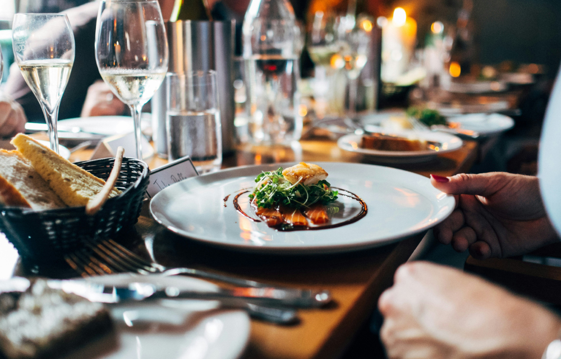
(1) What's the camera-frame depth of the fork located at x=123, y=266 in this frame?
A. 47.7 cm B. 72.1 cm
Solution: A
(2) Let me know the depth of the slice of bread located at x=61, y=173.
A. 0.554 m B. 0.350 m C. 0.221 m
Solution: A
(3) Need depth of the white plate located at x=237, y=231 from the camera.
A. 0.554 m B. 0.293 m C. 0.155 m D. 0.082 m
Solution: A
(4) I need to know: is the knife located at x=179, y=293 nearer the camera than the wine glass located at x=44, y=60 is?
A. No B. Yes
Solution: B
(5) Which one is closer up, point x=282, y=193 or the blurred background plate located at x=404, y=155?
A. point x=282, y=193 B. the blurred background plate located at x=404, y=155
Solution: A
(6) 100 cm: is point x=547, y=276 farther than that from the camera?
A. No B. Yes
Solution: A
